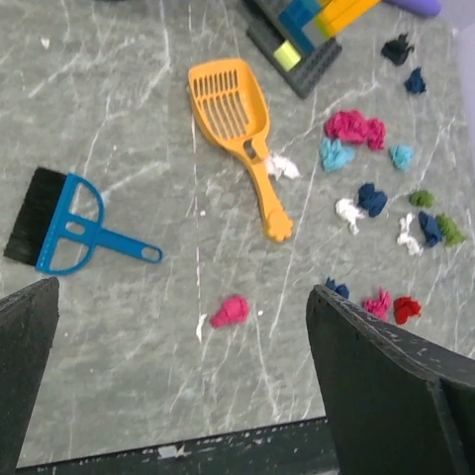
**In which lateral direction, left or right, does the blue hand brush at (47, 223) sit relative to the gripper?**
Left.

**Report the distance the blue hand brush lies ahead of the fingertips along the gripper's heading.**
20.3 cm.

